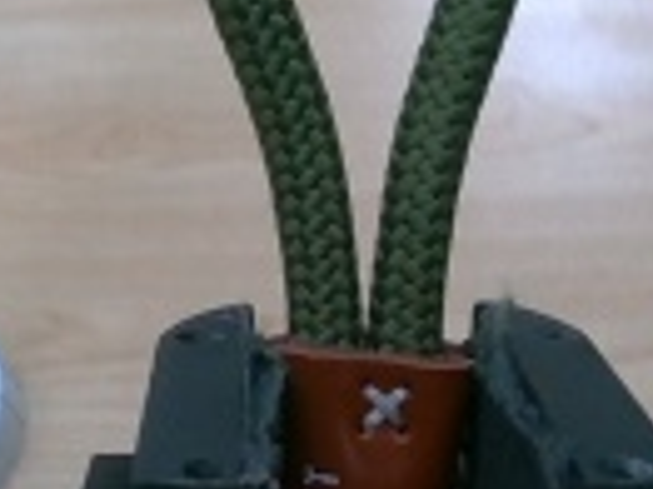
The camera is separated from the point at (152, 222) by 10.8 in.
Between the point at (620, 366) and the point at (401, 341), the one closer to the camera is the point at (401, 341).
In this image, the depth of the point at (600, 52) is roughly 11.8 in.
The straight-line distance between the point at (152, 222) and the point at (600, 52) is 5.1 in.
The photo places the point at (137, 251) at a depth of 10.6 in.
The straight-line distance between the point at (137, 251) and the point at (401, 341) is 7.3 in.
